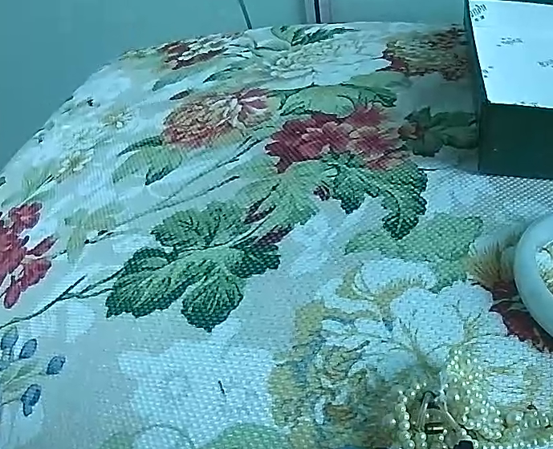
Operator: How far away from the viewer does the spot at (412, 317) sit?
Robot: The depth is 15.3 centimeters.
Operator: I'm trying to figure out if the spot at (220, 189) or the spot at (183, 343) is closer to the camera. Which?
Robot: The spot at (183, 343), I think.
Operator: Quick one: the spot at (534, 402) or the spot at (85, 386), which is farther out from the camera?
Robot: The spot at (85, 386) is the farther one.
